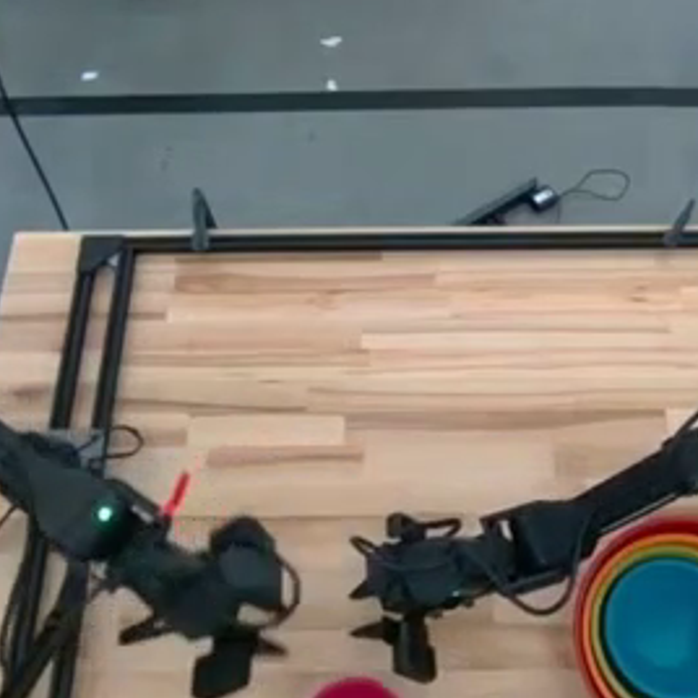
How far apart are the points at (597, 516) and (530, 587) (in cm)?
10.1
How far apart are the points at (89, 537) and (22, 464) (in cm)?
8.3
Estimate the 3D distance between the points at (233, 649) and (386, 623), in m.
0.18
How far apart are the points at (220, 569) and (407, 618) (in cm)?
21.1
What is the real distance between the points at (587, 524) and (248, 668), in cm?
33.9
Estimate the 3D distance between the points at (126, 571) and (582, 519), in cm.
40.9
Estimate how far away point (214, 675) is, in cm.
75.2
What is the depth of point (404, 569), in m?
0.85
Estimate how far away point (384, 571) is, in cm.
83.4
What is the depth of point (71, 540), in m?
0.69
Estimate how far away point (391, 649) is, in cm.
84.6
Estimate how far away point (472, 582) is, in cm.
78.7
